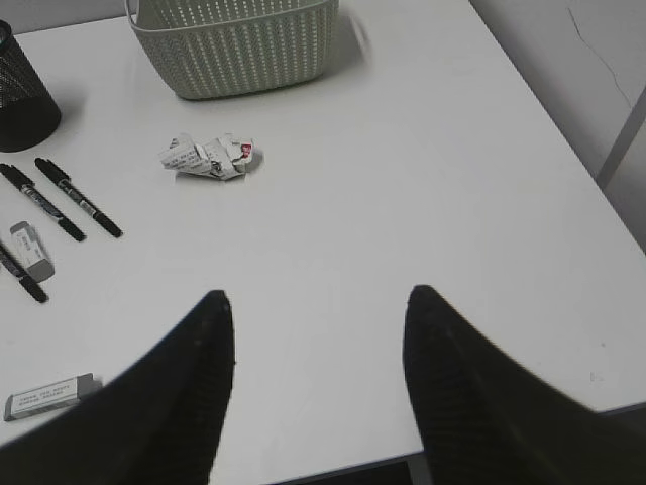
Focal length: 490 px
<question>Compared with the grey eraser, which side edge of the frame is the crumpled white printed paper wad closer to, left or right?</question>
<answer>right</answer>
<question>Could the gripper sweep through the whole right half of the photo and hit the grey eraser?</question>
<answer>no</answer>
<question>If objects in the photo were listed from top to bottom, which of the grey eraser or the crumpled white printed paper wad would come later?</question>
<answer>the grey eraser</answer>
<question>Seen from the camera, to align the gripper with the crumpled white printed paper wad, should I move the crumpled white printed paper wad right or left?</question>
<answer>right</answer>
